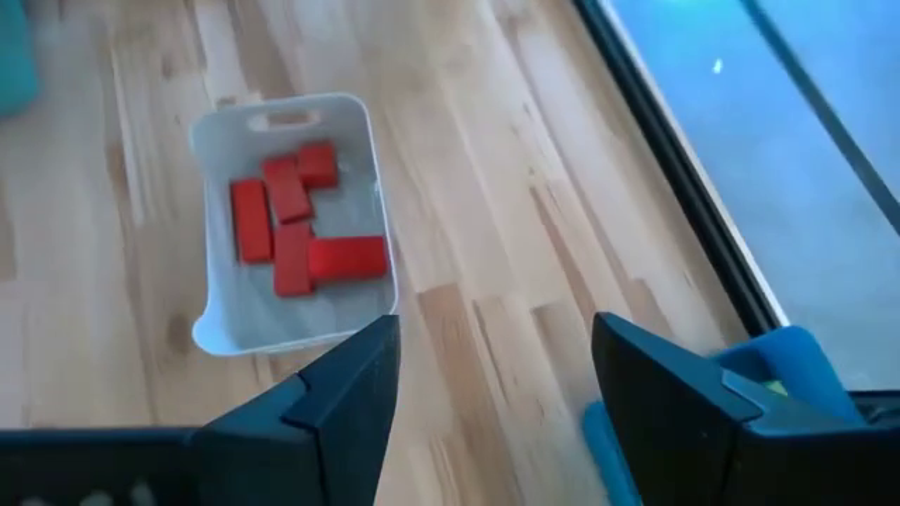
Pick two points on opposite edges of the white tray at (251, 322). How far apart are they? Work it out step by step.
Real span ≈ 14.7 cm
Opposite edges: (205, 234), (384, 213)
Span in pixels = √((384 − 205)² + (234 − 213)²) = 180 px
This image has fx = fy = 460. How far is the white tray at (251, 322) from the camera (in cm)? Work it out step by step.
Depth = focal length × real span / span in pixels = 460 × 14.7 / 180 = 37.6 cm
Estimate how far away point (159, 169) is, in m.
0.418
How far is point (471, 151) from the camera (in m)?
0.453
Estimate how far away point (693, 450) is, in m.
0.067
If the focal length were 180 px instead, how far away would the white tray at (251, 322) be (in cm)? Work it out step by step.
Depth = focal length × real span / span in pixels = 180 × 14.7 / 180 = 14.7 cm
